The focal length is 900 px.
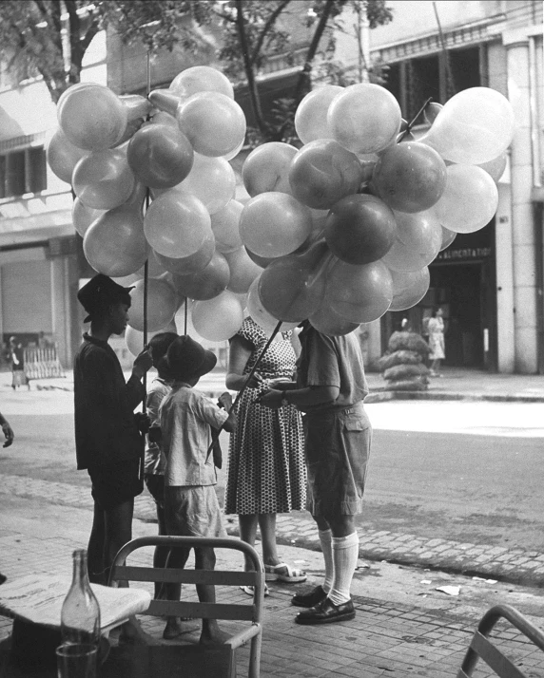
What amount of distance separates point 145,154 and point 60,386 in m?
20.5

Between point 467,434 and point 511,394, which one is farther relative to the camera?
point 511,394

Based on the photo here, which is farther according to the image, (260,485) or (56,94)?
(56,94)

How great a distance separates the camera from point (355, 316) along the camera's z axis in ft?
12.7

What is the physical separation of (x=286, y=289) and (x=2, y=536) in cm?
452

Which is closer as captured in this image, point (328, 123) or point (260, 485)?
point (328, 123)

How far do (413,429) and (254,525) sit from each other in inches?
300

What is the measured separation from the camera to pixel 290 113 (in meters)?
11.0

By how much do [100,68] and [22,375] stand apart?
9186 mm

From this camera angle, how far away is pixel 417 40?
73.0 feet

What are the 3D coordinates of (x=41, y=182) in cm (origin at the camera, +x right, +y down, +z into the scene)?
(-744, -505, 2895)

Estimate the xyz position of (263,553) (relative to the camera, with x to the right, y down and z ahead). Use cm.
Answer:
(-5, 139, 581)

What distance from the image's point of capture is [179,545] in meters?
3.06

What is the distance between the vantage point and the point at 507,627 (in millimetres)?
4844

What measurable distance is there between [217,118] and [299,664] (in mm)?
2610

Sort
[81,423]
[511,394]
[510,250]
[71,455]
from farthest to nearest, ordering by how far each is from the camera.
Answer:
[510,250] → [511,394] → [71,455] → [81,423]

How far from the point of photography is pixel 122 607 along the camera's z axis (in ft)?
8.21

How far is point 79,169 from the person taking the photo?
4027 millimetres

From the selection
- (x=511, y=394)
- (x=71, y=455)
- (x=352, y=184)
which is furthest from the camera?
(x=511, y=394)

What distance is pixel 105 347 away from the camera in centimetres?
451

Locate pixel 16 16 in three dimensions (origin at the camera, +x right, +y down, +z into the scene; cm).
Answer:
(-384, -485, 1348)

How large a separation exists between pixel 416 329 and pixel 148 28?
576 inches

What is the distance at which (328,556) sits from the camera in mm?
5125
